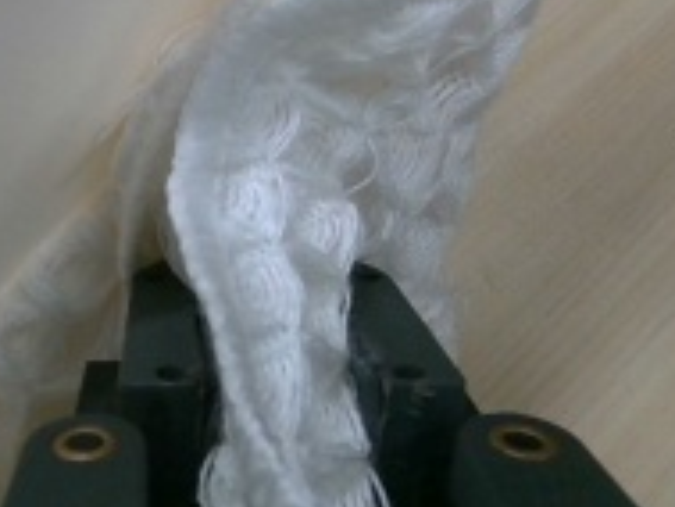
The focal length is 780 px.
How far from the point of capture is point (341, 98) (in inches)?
4.02

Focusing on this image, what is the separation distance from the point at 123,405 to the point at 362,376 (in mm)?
26

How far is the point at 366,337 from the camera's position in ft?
0.293

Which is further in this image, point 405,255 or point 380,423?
point 405,255

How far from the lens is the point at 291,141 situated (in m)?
0.097

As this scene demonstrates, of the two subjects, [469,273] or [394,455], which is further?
[469,273]

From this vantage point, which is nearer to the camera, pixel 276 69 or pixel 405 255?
pixel 276 69

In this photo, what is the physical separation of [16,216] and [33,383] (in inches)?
2.75

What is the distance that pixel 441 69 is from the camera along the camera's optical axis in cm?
11.0

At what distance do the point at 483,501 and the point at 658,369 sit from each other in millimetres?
105

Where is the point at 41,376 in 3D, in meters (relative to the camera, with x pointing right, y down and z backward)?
(-0.048, 0.020, -0.120)

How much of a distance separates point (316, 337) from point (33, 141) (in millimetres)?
133

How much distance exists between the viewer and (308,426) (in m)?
0.081

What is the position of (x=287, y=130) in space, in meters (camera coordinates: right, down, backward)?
(-0.006, -0.015, -0.098)

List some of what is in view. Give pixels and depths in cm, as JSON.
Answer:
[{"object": "white knitted cloth", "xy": [362, 141], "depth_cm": 10.6}]

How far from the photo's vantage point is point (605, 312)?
16.9 centimetres

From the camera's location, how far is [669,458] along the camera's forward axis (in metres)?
0.151

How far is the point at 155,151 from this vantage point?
100 millimetres
